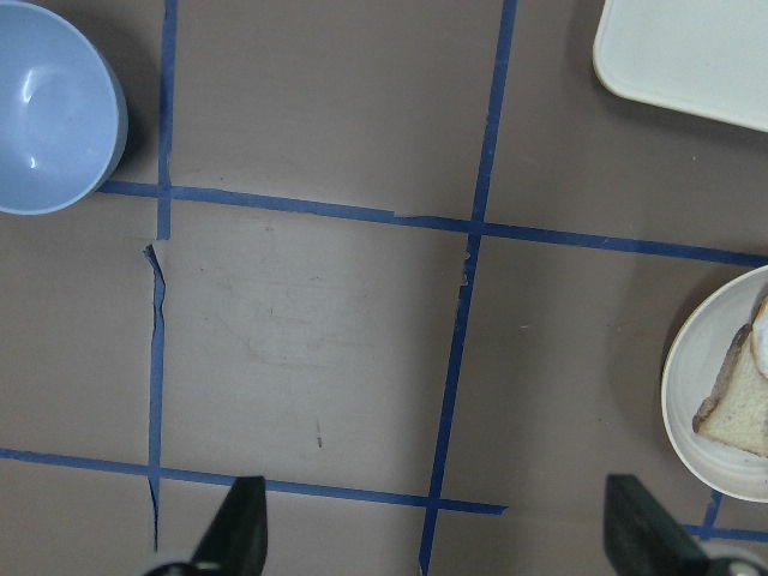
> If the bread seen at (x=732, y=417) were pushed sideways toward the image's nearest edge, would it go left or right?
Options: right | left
right
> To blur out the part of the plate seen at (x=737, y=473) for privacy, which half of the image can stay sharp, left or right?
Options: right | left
left
